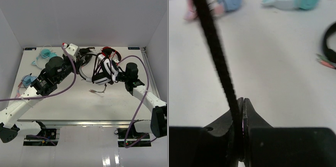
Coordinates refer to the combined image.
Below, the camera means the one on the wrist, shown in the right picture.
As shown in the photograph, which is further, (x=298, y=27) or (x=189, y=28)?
(x=189, y=28)

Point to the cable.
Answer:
[213, 48]

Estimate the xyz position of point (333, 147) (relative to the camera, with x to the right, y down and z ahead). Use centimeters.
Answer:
(1.7, 1.4, 3.2)

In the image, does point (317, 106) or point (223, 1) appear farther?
point (223, 1)

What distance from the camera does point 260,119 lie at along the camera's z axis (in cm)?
9.2

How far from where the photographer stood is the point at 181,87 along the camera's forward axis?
1.313 ft

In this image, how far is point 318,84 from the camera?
0.37 metres

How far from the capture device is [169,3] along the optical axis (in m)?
0.62

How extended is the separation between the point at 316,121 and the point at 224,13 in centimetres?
47.2

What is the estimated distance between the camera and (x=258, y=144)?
1.23 inches

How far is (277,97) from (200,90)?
0.650 feet

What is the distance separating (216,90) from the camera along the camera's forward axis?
1.266ft

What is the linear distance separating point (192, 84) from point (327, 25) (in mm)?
443

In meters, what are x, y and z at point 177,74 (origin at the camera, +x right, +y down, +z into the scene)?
(-0.216, -0.026, 0.424)

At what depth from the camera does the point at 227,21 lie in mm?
525

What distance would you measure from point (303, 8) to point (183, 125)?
505mm

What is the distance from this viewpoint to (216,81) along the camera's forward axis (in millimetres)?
401

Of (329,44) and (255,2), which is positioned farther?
(255,2)
